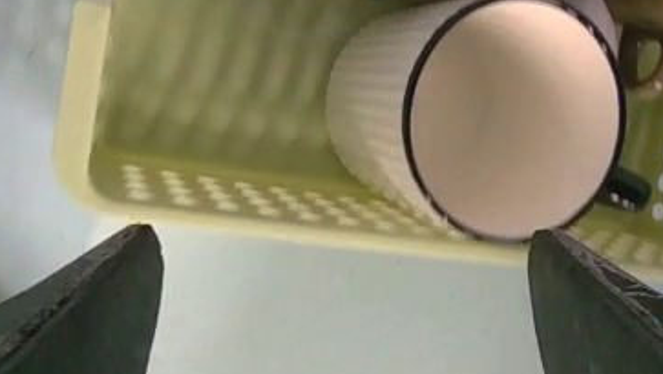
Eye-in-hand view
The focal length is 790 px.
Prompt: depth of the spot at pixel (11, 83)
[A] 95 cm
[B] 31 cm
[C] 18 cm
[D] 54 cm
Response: [B] 31 cm

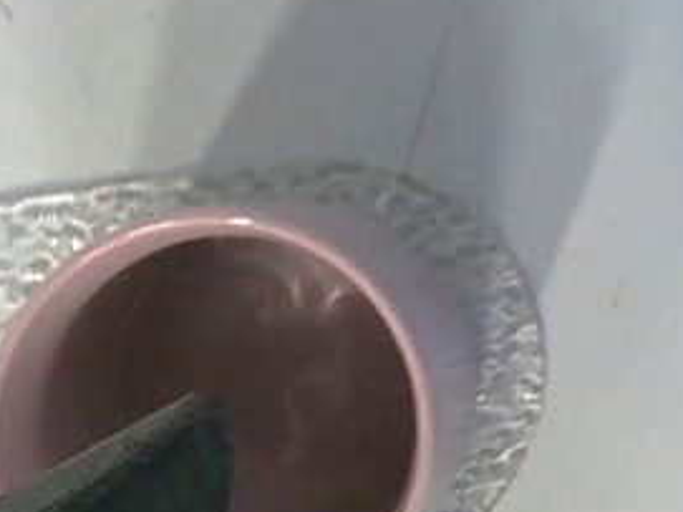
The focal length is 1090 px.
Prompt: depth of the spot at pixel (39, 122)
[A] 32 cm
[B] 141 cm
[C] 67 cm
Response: [A] 32 cm

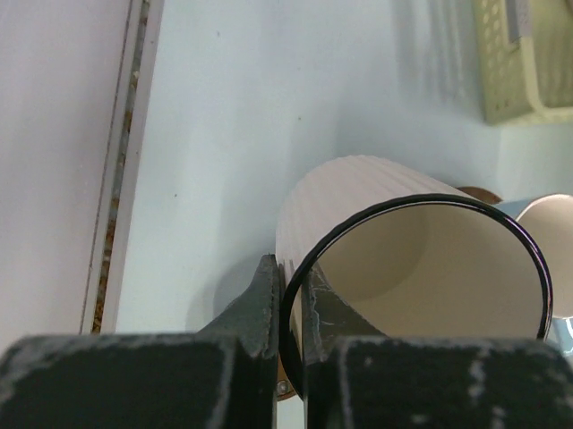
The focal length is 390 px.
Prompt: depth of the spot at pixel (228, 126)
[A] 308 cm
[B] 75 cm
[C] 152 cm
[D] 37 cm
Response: [D] 37 cm

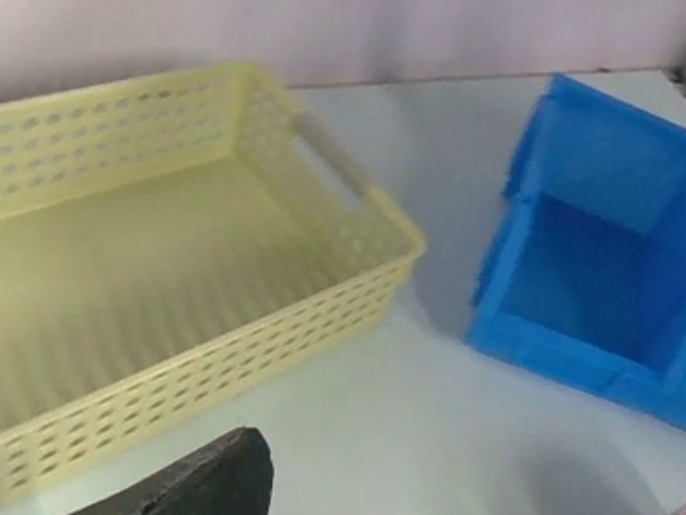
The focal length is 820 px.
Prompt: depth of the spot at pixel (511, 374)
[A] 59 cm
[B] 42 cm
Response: [A] 59 cm

